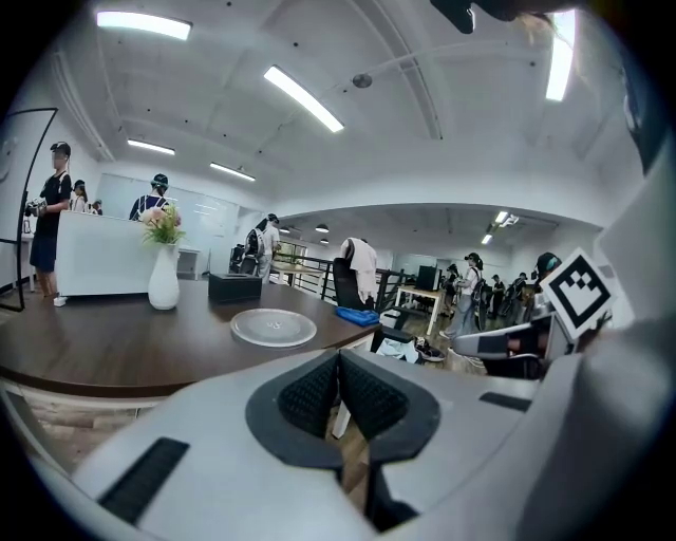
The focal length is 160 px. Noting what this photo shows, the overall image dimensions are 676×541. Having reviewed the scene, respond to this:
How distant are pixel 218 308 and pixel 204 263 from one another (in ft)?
16.061

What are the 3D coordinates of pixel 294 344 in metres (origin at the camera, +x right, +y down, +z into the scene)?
(-0.106, 0.187, 0.372)

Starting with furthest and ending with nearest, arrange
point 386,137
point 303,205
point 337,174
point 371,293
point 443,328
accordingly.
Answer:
point 303,205 → point 337,174 → point 443,328 → point 386,137 → point 371,293

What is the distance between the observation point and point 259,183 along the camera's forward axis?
191.84 inches

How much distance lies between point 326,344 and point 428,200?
8.802 ft

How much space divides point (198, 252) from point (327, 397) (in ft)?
16.934

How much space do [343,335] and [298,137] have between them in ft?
14.222

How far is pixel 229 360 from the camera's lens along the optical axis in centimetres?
25.8

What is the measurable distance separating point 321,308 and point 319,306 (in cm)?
2.0

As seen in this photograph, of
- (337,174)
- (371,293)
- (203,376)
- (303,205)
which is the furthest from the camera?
(303,205)

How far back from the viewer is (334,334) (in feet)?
1.600

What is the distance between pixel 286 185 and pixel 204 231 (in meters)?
2.959

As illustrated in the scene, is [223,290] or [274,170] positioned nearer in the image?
[223,290]

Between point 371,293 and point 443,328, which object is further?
point 443,328

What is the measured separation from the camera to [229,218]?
4497 millimetres

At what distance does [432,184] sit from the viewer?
2169 mm

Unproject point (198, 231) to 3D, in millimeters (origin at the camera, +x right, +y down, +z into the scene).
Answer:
(-4022, -1121, 3725)

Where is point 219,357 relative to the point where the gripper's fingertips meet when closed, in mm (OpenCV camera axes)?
(-246, 124, 147)

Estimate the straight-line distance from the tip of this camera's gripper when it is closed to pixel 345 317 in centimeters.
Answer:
56.3

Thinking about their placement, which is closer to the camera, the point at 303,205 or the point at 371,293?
the point at 371,293

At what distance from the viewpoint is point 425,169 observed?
2231mm

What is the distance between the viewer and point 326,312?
0.708m

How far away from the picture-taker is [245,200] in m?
4.711

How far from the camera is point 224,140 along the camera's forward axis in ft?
9.830

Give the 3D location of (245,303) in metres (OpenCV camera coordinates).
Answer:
(-0.374, 0.138, 0.599)

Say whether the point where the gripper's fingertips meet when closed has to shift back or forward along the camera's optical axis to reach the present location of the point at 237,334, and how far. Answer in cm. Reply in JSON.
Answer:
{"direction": "forward", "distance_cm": 24.3}

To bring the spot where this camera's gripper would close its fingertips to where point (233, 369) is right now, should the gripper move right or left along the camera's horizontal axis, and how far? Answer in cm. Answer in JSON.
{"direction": "left", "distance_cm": 19.9}
